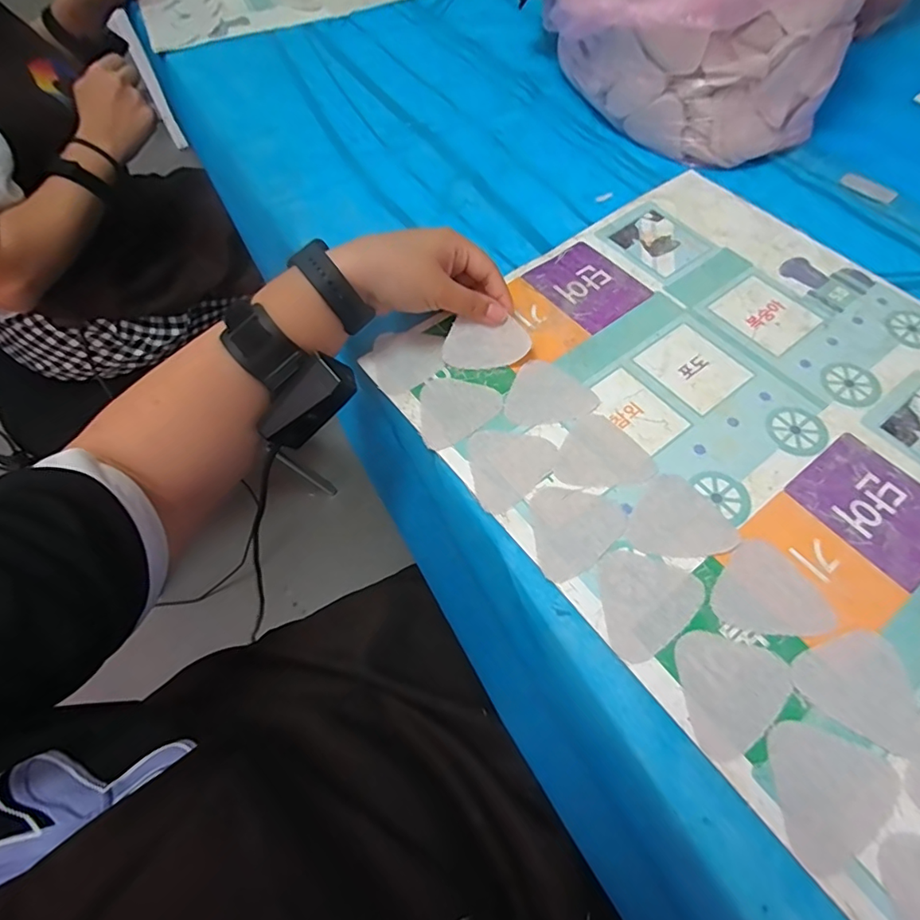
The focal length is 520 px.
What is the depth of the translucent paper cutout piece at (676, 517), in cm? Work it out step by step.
Edge pixels: (627, 533), (738, 533)
Actual span ~ 6.9 cm
Apparent span = 738 - 627 = 111 px
Distance from the camera = focal length * actual span / apparent span = 520 * 6.9 / 111 = 32.3 cm
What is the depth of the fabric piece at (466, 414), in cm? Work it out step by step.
Edge pixels: (419, 406), (502, 406)
Actual span ~ 6.0 cm
Apparent span = 502 - 419 = 83 px
Distance from the camera = focal length * actual span / apparent span = 520 * 6.0 / 83 = 37.6 cm
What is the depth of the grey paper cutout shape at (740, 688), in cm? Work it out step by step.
Edge pixels: (723, 636), (723, 762)
Actual span ~ 6.8 cm
Apparent span = 762 - 636 = 126 px
Distance from the camera = focal length * actual span / apparent span = 520 * 6.8 / 126 = 28.1 cm
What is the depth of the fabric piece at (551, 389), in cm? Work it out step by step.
Edge pixels: (505, 401), (599, 401)
Actual span ~ 6.8 cm
Apparent span = 599 - 505 = 94 px
Distance from the camera = focal length * actual span / apparent span = 520 * 6.8 / 94 = 37.6 cm
